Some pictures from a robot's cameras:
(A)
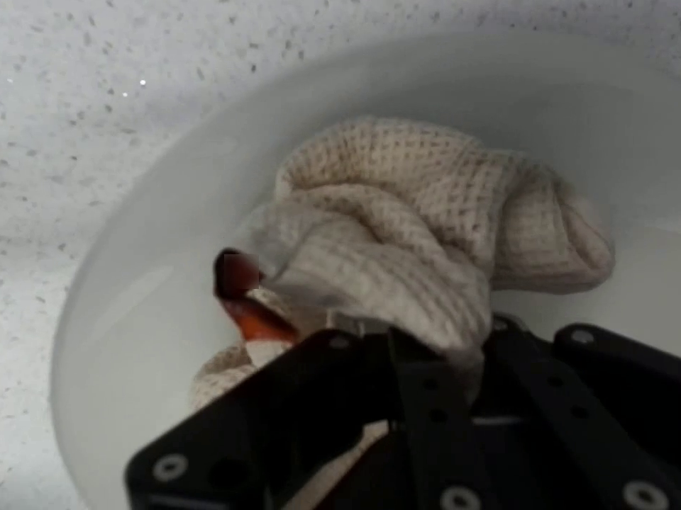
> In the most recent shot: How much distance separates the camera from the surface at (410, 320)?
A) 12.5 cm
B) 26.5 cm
A)
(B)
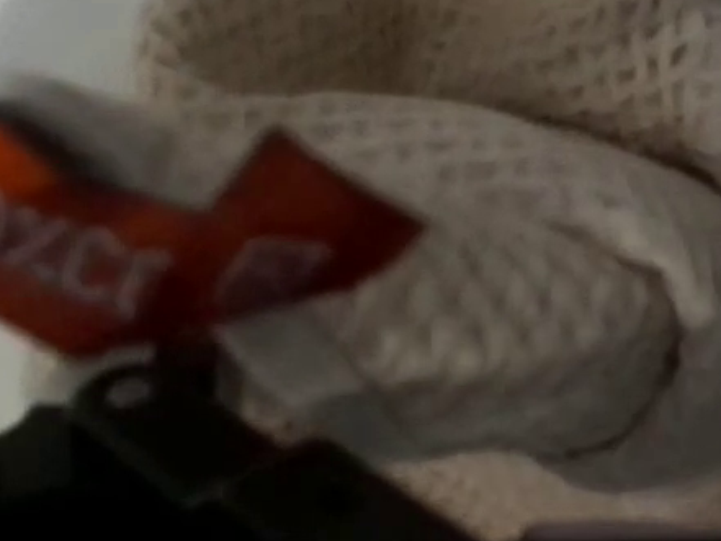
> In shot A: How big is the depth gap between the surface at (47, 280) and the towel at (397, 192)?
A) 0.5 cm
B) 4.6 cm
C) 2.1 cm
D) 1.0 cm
B)
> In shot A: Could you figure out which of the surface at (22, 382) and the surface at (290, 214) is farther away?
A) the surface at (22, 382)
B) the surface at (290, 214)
A)
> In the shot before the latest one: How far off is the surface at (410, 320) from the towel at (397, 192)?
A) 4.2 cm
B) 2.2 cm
A)
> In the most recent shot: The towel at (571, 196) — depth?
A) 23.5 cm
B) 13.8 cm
B)
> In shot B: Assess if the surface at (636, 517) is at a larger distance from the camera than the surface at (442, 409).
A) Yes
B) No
A)
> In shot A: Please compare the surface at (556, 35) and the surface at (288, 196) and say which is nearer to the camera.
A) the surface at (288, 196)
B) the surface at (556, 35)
A)
